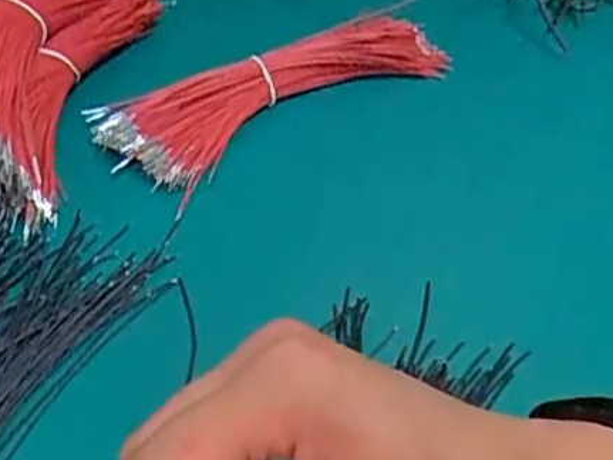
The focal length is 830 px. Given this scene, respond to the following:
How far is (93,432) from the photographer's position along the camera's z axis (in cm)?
35.7

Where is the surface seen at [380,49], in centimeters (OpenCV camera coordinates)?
(4.8, -11.7, 54.2)

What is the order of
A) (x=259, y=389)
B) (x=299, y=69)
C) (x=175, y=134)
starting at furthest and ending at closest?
(x=299, y=69) → (x=175, y=134) → (x=259, y=389)

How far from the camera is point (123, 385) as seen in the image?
374 mm

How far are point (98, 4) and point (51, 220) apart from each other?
0.178m

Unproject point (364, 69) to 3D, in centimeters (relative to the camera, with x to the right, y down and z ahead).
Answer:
(3.8, -10.4, 54.0)

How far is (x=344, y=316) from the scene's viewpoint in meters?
0.408

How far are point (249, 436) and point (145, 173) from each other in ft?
0.912

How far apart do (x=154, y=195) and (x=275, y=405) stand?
265 millimetres

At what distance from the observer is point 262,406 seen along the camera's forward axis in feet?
0.673

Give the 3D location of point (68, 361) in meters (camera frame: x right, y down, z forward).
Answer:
(-0.109, 0.060, 0.378)

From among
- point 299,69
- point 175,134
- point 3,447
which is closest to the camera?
point 3,447

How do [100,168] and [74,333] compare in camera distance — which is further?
[100,168]

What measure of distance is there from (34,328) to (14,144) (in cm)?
9.9

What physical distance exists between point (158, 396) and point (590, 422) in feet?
0.624

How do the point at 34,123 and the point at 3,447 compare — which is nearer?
the point at 3,447

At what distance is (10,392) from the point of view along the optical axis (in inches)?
14.29

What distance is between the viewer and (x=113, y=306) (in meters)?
0.401

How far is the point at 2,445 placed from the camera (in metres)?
0.346

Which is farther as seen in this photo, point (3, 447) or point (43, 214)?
point (43, 214)

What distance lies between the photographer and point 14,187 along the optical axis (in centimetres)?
41.4

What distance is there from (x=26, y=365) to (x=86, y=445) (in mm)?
50

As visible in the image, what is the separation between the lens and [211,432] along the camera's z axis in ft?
0.669
